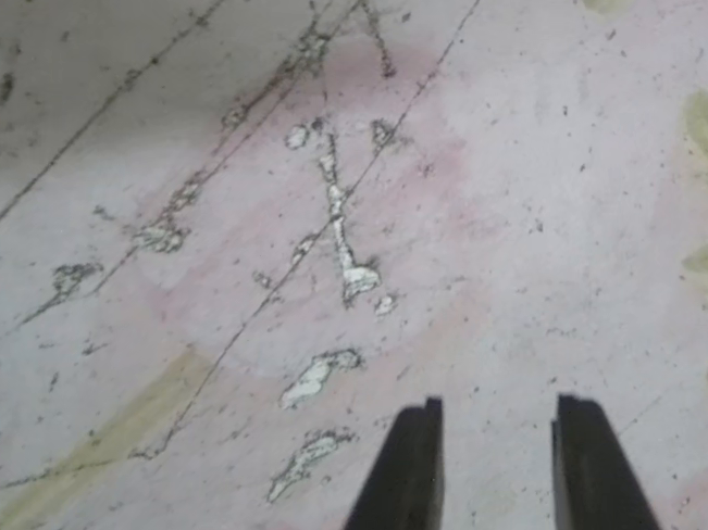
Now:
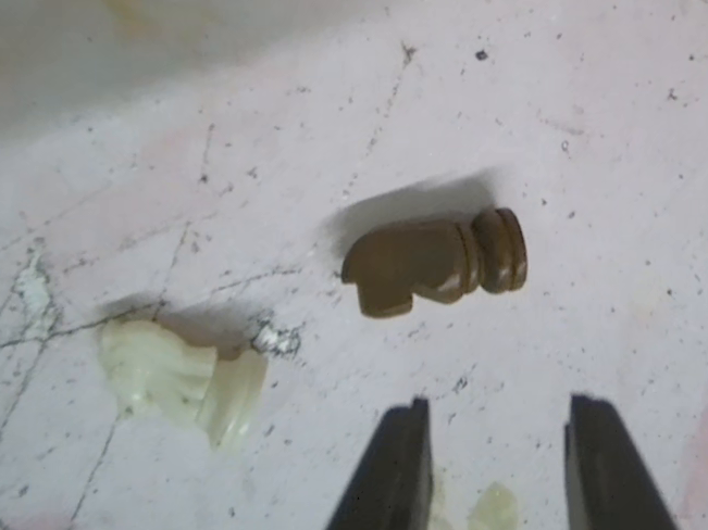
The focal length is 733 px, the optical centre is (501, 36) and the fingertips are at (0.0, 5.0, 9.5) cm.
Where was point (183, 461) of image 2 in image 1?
[536, 39]
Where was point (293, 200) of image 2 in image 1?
out of view
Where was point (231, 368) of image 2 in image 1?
out of view
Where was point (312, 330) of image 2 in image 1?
out of view
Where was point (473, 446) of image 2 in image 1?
out of view
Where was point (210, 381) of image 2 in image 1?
out of view
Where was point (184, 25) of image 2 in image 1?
out of view
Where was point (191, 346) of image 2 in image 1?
out of view
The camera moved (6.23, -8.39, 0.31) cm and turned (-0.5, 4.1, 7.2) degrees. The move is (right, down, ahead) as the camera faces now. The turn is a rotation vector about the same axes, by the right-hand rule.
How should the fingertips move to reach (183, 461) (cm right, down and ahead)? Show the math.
Same point in image 1: (536, 39)
Lens distortion: small
With the camera's turn undone = (536, 39) rotated by (0.5, -4.1, -7.2) degrees = (483, 32)
Shift in y = 32 − 461 = -429 px
Pixels from centre = 32 − 36 = -4 px
Depth = (focal length × move down − pixels from centre × move ahead) ÷ shift = (733 × (-8.39) − (-4) × 0.31) ÷ (-429) = (-6149.87 − (-1.24)) ÷ (-429) = -6148.63 ÷ (-429) = 14.3 cm
Right of the camera ≈ -6.2 cm
Down from the camera ≈ 7.8 cm
Offset = (right, down, depth) − fingertips = (-6.2, 7.8, 14.3) − (0.0, 5.0, 9.5) = (-6.2, 2.8, 4.8) cm
Between the fingers? no
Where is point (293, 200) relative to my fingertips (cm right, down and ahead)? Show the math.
Same point in image 1: out of view, so can't triangulate
Depth by eye ≈ 15.1 cm
Right of the camera ≈ -4.3 cm
Down from the camera ≈ 3.2 cm
Offset = (right, down, depth) − fingertips = (-4.3, 3.2, 15.1) − (0.0, 5.0, 9.5) = (-4.3, -1.8, 5.6) cm
Between the fingers? no
